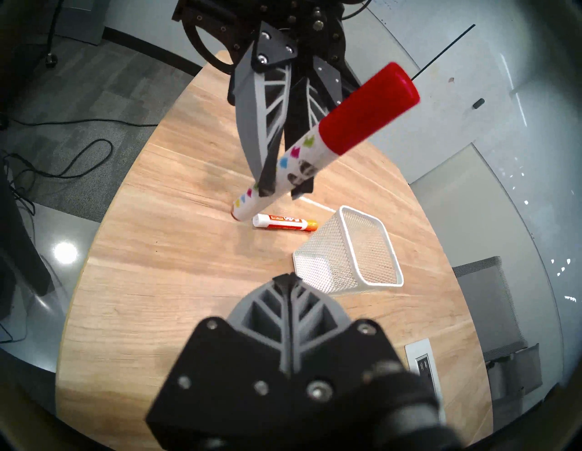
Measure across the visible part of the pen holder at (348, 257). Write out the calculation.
Real size ~ 13.5 cm
Opposite edges: (293, 258), (390, 243)
Apparent size = sqrt((390 - 293)**2 + (258 - 243)**2) = 98 px
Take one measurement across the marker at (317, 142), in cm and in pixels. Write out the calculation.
Real size ~ 1.6 cm
Opposite edges: (308, 131), (332, 161)
Apparent size = sqrt((332 - 308)**2 + (161 - 131)**2) = 38 px
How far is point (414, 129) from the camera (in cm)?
210.6
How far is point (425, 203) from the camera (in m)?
2.657
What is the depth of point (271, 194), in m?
0.115
